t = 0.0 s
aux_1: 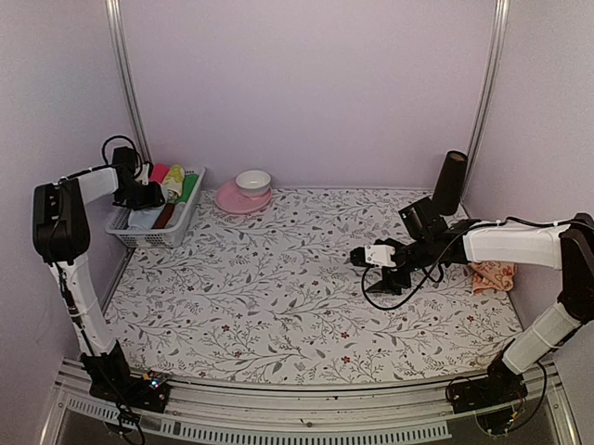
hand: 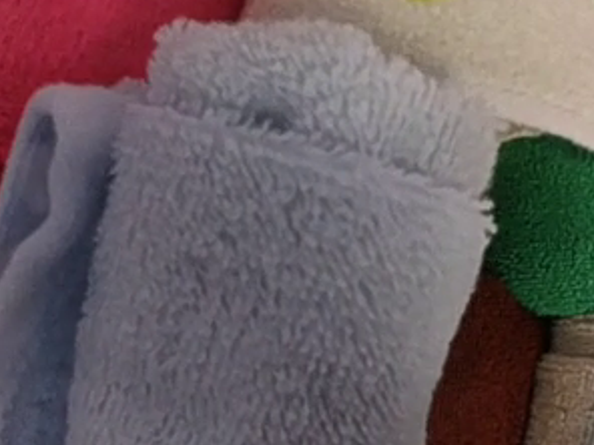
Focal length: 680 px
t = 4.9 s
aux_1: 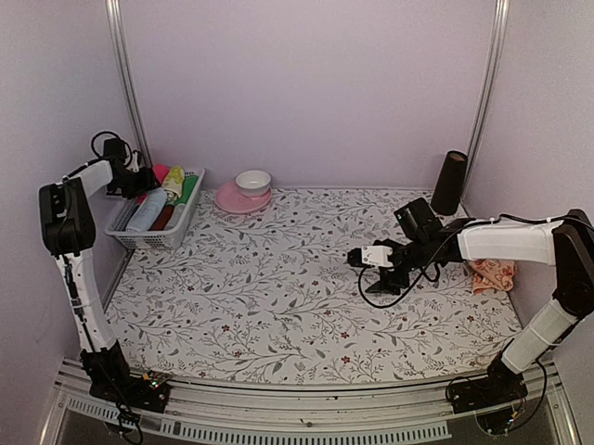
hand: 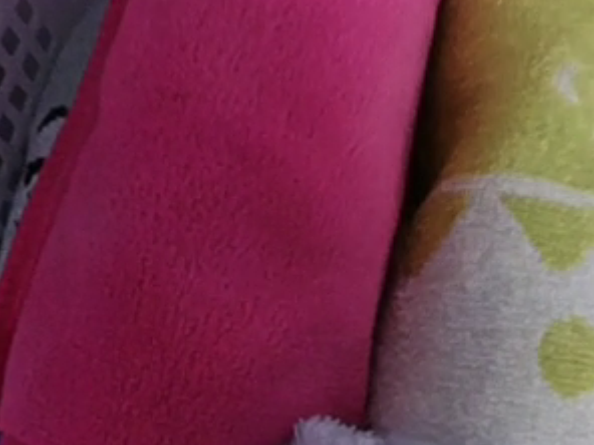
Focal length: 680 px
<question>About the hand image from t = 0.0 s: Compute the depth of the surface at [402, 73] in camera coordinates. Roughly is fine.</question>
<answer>9 centimeters.</answer>
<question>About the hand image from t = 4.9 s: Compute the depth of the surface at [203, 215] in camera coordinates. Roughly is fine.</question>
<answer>12 centimeters.</answer>
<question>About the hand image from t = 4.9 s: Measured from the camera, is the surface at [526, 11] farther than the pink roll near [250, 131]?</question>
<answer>Yep.</answer>
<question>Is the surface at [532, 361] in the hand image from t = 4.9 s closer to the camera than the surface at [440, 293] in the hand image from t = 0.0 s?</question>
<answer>Nope.</answer>
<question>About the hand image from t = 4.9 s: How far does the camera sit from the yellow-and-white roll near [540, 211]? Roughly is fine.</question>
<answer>13 centimeters.</answer>
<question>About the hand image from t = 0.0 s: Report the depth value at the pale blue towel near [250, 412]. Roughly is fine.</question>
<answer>8 centimeters.</answer>
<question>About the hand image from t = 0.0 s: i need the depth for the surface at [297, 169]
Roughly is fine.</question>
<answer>8 centimeters.</answer>
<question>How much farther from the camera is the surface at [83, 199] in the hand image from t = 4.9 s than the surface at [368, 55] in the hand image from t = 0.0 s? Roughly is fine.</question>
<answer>4 centimeters.</answer>
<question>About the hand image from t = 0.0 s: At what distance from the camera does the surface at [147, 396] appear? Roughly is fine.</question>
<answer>9 centimeters.</answer>
